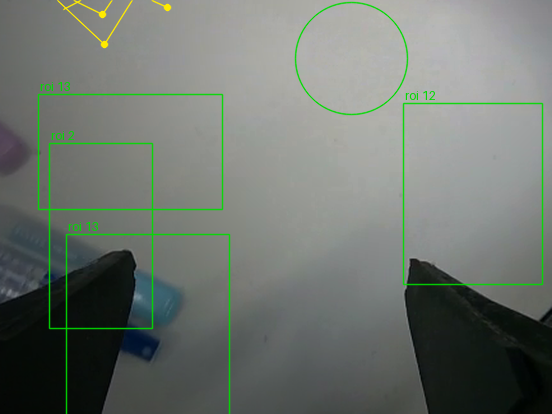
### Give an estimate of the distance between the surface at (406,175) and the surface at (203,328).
About 18.6 centimetres.

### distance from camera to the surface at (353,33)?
The camera is 39.9 centimetres from the surface at (353,33).

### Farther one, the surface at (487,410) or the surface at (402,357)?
The surface at (402,357) sits farther back.

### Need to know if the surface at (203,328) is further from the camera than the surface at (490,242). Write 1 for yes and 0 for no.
0

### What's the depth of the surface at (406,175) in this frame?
Somewhere near 37.3 centimetres.

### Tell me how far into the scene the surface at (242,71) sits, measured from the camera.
The camera is 36.0 centimetres from the surface at (242,71).

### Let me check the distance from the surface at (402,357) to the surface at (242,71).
Just about 22.6 centimetres.

